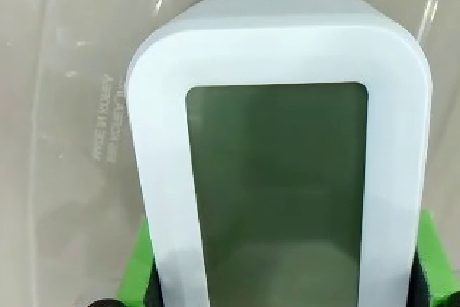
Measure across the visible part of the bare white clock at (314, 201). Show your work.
Real size ≈ 6.0 cm
Opposite edges: (146, 205), (419, 199)
Size in the image = sqrt((419 - 146)^2 + (205 - 199)^2) = 273 px
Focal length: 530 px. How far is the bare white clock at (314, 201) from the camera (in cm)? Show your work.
Depth = focal length * real size / size in the image = 530 * 6.0 / 273 = 11.6 cm
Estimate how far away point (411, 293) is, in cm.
12.1
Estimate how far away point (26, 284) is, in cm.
18.6
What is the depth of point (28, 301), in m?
0.19
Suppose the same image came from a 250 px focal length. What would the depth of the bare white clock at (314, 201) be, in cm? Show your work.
Depth = focal length * real size / size in the image = 250 * 6.0 / 273 = 5.5 cm
